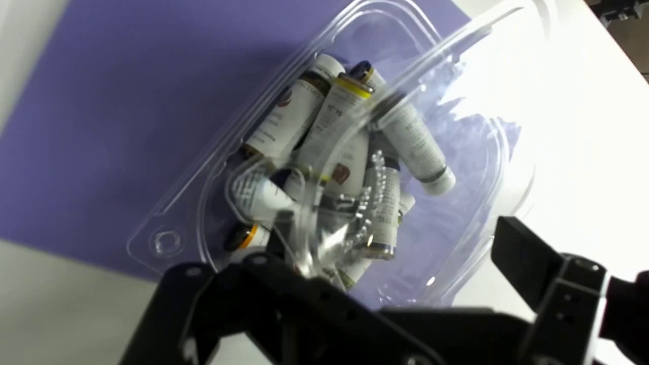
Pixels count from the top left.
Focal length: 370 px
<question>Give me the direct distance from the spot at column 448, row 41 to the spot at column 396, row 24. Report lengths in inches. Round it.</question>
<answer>approx. 2in</answer>
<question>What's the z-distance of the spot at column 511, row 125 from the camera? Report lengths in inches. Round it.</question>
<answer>approx. 13in</answer>
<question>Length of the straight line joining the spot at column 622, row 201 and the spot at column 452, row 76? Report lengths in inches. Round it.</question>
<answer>approx. 12in</answer>
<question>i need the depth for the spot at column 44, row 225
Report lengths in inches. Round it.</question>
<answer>approx. 7in</answer>
